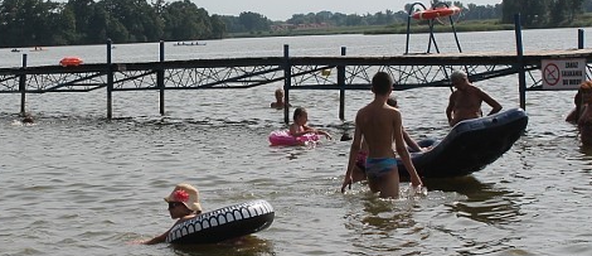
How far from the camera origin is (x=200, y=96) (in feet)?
165

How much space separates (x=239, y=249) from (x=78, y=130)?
19.8m

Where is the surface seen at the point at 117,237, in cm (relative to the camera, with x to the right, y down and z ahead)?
(-214, 132, 1284)

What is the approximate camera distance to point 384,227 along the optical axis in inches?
506

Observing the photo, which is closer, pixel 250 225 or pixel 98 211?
pixel 250 225

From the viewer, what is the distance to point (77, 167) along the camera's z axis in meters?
21.0

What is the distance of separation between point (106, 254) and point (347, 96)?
3780 cm

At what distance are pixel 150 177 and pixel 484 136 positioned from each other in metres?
6.37

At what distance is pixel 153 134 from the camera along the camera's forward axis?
94.8 ft

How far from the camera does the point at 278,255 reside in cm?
1145

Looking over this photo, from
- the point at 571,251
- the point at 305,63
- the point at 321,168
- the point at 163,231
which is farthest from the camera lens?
the point at 305,63

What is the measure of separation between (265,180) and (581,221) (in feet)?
20.3

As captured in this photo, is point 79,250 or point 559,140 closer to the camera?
point 79,250

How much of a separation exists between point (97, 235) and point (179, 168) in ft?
24.2

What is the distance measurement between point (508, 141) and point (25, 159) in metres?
11.1

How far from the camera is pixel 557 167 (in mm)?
18817

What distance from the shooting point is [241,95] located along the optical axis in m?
51.9

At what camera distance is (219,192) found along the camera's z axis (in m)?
16.8

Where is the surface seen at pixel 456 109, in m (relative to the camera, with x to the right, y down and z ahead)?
(2.65, -0.31, 17.89)

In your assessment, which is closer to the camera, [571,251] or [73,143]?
[571,251]

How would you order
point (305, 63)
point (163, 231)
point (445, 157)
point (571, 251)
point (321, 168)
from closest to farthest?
point (571, 251), point (163, 231), point (445, 157), point (321, 168), point (305, 63)

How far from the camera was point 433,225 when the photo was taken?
13.0 m

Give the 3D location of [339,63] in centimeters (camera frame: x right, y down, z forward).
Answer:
(118, -175, 2942)
